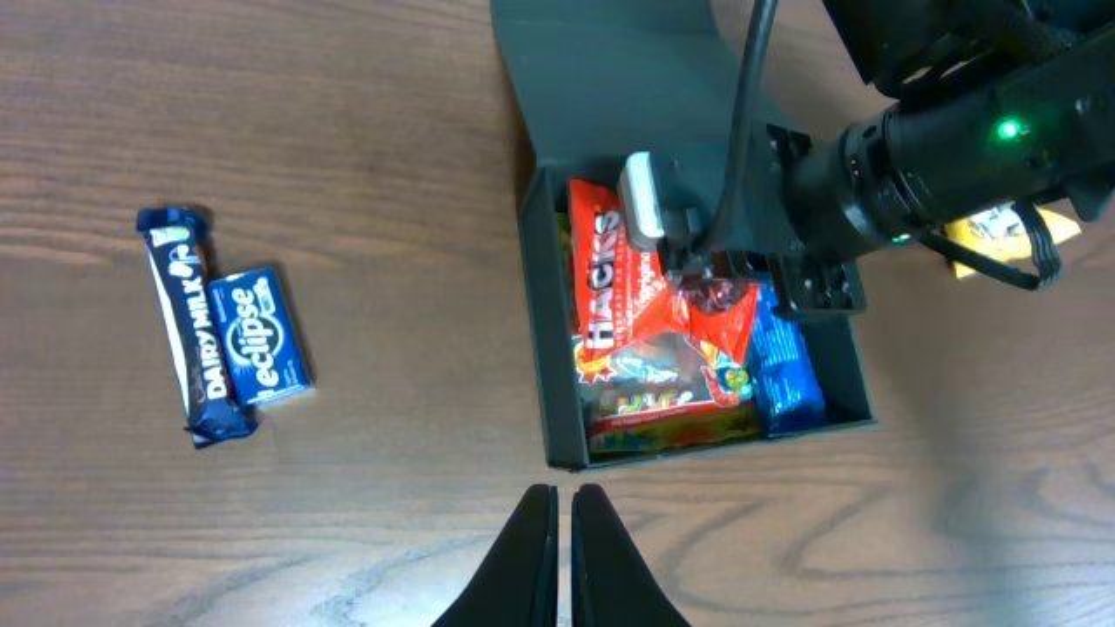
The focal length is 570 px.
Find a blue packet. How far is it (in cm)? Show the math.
Pixel: (788, 391)
Edges: (759, 294), (799, 431)
Apparent size = sqrt((799 - 759)^2 + (431 - 294)^2) = 143 px
True size: about 9.5 cm
Distance from the camera = focal length * true size / apparent size = 570 * 9.5 / 143 = 37.9 cm
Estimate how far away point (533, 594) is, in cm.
6.2
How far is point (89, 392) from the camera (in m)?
0.328
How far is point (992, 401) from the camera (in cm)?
48.0
